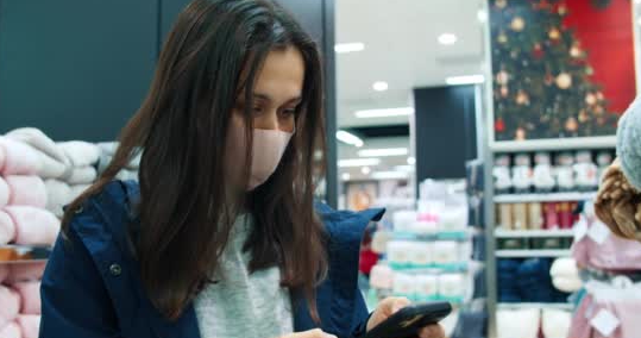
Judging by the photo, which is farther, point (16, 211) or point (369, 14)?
point (369, 14)

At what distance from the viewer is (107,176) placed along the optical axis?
101 cm

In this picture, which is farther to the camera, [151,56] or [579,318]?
[579,318]

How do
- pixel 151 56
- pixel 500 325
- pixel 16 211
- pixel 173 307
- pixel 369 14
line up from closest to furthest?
pixel 173 307
pixel 16 211
pixel 151 56
pixel 500 325
pixel 369 14

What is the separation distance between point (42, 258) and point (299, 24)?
808 millimetres

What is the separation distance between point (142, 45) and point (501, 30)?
13.4 feet

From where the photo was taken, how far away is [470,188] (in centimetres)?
562

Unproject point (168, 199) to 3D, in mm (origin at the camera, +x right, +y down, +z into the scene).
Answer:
(-234, 47, 981)

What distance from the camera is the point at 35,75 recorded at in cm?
199

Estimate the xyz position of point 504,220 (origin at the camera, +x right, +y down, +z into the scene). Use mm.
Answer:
(1346, 378, 4705)

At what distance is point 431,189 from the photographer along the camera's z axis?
6.93 metres

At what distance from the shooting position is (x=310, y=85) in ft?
3.68

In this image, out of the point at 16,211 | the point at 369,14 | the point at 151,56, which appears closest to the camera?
the point at 16,211

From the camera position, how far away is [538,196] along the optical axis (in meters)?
4.60

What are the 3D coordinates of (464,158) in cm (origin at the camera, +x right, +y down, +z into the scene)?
(233, -16, 1043)

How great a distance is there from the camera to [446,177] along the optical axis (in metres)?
10.4

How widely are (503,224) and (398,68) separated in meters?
4.76

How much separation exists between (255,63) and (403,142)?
16.1m

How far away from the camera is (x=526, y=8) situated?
17.6 feet

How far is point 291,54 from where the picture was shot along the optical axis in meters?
1.04

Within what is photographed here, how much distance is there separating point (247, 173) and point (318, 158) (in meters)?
0.21

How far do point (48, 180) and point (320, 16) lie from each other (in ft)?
4.26
